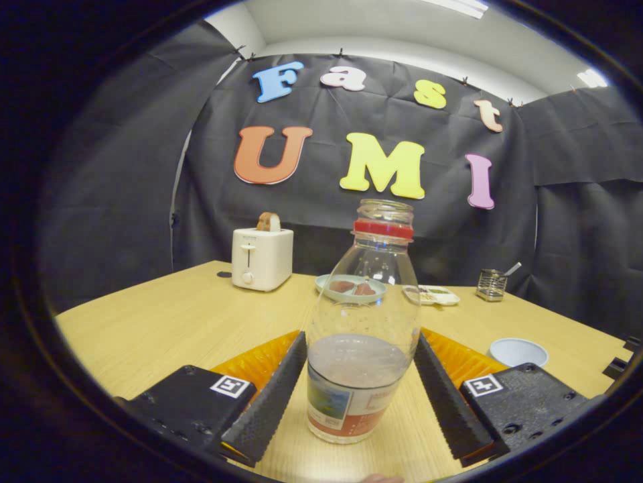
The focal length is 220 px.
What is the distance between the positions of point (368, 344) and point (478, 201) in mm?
984

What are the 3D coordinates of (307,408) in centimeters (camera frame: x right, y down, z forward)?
(-2.3, 17.8, 14.9)

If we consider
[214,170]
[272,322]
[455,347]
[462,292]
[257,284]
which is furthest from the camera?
[214,170]

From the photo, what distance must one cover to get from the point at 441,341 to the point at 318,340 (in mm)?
76

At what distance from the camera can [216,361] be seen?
201 mm

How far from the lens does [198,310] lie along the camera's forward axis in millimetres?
349

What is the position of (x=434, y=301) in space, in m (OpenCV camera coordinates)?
(0.287, 0.179, 0.494)

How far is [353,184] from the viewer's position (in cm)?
77.6

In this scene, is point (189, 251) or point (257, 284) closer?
point (257, 284)

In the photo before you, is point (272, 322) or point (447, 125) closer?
point (272, 322)

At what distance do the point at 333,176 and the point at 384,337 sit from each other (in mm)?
756

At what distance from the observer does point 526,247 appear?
2.490 ft

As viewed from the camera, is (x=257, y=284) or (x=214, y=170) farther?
(x=214, y=170)

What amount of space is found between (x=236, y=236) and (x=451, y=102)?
1.200 m

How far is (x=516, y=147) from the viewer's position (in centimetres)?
73.5

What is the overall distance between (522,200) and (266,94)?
138.5 cm

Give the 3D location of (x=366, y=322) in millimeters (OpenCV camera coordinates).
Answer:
(20, 44, 95)

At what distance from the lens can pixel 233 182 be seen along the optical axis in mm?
777

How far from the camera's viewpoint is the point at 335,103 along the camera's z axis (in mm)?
773

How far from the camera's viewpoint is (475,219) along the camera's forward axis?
77.7 cm

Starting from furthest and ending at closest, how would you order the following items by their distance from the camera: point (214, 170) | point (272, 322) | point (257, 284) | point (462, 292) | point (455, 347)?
point (214, 170), point (462, 292), point (257, 284), point (272, 322), point (455, 347)

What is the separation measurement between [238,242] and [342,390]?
1.540 feet

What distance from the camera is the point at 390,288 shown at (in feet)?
0.319
